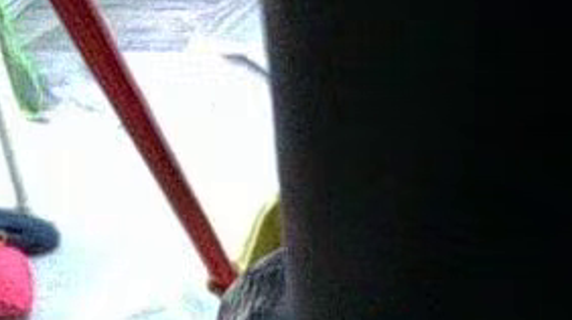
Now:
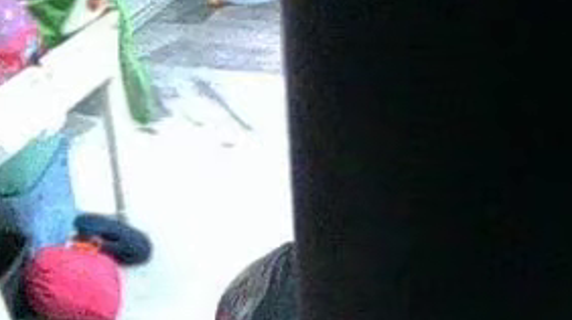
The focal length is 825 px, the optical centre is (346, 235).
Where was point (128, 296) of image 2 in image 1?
[41, 286]
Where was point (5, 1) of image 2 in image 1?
out of view
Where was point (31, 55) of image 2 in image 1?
out of view
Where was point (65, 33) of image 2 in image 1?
out of view
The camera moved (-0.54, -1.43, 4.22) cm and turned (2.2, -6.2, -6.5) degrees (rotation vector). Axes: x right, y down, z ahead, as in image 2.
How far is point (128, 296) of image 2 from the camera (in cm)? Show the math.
Match in image 1: (41, 286)
Lens distortion: small
Corrected for the turn = (41, 286) rotated by (-2.2, 6.2, 6.5) degrees = (133, 287)
Parallax in y = 287 - 296 = -9 px, too small to triangulate
Estimated depth ≈ 132.7 cm
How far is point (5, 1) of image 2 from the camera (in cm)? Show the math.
Match in image 1: out of view, so can't triangulate
Estimated depth ≈ 107.6 cm
